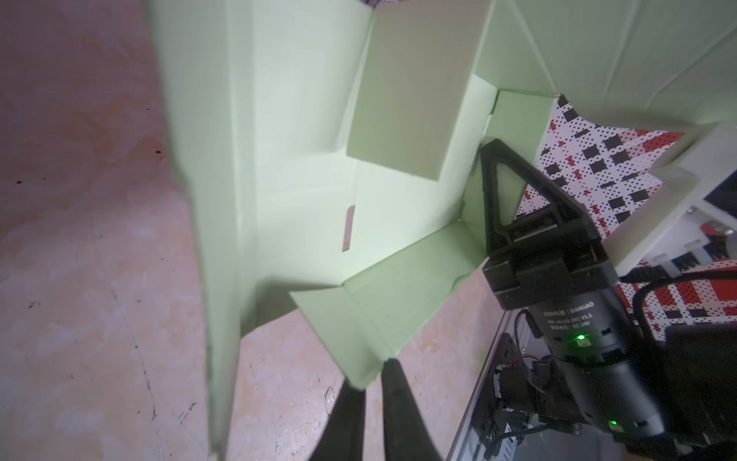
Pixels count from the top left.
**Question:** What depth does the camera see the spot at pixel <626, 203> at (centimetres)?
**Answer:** 50.8 cm.

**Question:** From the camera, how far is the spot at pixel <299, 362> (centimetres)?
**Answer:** It's 29.0 cm away.

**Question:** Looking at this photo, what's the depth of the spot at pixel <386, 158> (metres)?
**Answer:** About 0.085 m from the camera.

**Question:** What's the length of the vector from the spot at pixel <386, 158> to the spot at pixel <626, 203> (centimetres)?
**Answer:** I'd say 64.8 cm.

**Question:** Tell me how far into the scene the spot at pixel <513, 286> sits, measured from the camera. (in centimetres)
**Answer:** Depth: 17.2 cm.

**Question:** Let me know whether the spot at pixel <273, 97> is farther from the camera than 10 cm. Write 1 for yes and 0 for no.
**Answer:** 0

